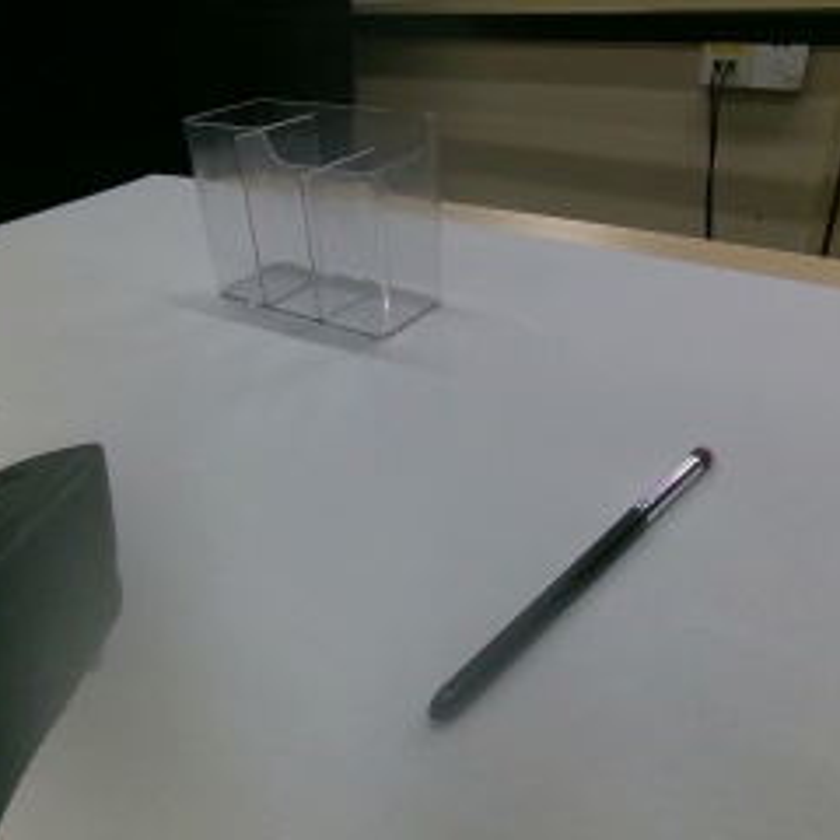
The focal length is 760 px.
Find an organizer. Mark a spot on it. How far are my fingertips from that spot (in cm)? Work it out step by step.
Where the fingertips would meet: pixel (475, 463), depth ≈ 11.2 cm
Organizer: pixel (316, 211), depth ≈ 36.8 cm
Ahead = object depth − fingertip depth = 36.8 − 11.2 = 25.6 cm
Right of the fingertips ≈ -5.6 cm
Down from the fingertips ≈ -10.7 cm
Straight-line distance = √(ahead² + right² + down²) = √(25.6² + (-5.6)² + (-10.7)²) = 28.3 cm
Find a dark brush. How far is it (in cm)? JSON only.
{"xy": [572, 582], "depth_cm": 23.3}
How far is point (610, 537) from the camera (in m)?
0.248
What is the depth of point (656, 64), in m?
1.388
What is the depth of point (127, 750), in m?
0.196
